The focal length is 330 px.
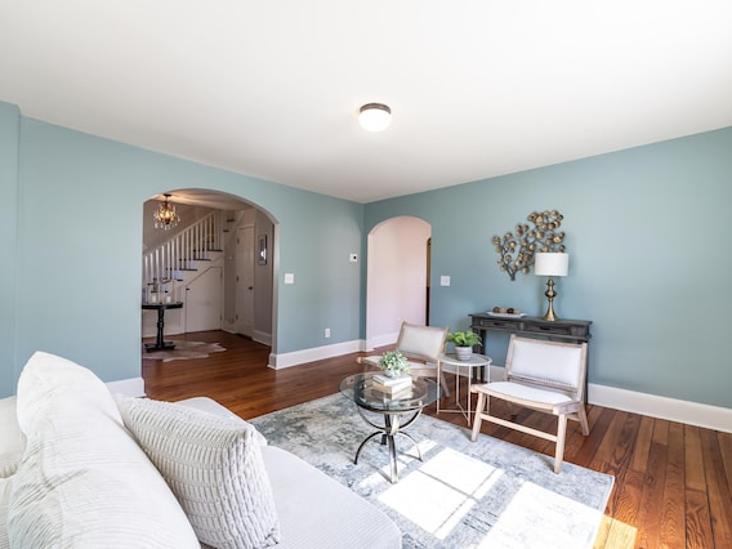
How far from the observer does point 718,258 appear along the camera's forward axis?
8.80 ft

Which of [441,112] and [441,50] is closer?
[441,50]

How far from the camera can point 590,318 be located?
3.27 meters

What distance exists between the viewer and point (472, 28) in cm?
162

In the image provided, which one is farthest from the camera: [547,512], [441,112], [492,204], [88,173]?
[492,204]

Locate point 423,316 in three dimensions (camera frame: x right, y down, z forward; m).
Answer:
(1.16, 0.84, 6.63)

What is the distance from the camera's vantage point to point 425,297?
6791 mm

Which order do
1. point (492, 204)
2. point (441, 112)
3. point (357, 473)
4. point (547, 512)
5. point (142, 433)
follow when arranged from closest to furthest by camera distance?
point (142, 433) < point (547, 512) < point (357, 473) < point (441, 112) < point (492, 204)

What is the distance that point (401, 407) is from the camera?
196cm

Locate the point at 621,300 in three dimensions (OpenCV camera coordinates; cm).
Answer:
(242, 25, 311)

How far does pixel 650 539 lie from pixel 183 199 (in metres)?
6.80

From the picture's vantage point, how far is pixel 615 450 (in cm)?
236

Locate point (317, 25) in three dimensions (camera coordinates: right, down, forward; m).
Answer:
(-0.24, -1.22, 1.62)

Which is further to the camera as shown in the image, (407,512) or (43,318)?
(43,318)

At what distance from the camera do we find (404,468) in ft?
6.91

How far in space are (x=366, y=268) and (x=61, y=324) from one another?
3.72 metres

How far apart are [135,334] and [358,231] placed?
3.33 meters

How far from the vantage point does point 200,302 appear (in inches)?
278

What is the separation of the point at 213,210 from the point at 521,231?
6.37 metres

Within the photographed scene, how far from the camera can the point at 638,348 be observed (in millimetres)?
3021

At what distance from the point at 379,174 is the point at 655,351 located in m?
3.22

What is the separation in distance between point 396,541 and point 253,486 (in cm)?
49

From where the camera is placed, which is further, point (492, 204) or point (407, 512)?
point (492, 204)
